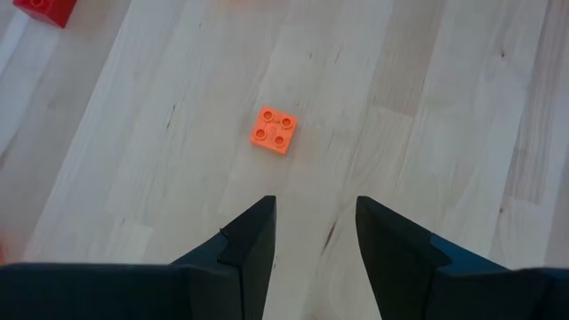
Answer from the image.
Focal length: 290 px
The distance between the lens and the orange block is 234 mm.
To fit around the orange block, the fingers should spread 32 mm.
